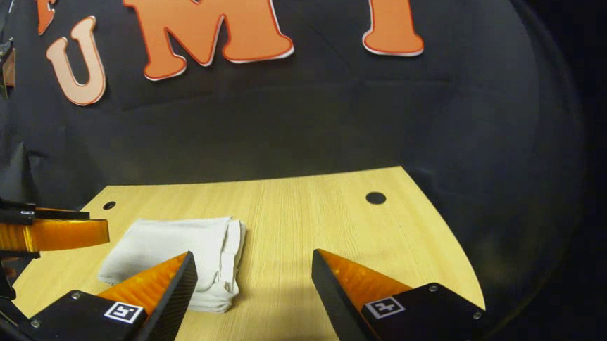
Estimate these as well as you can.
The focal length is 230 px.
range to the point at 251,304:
32.0 cm.
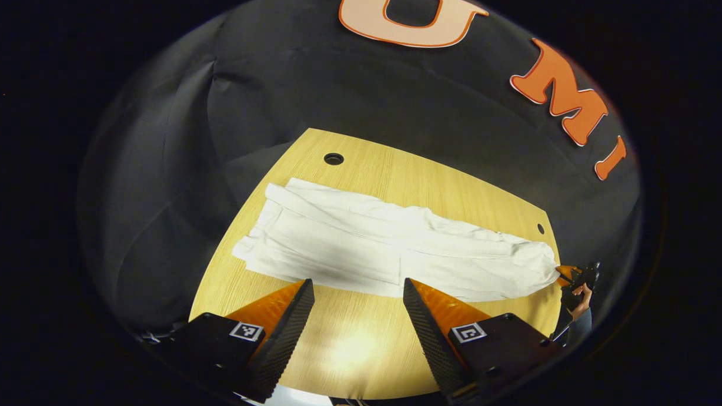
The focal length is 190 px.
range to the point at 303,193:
37.4 cm.
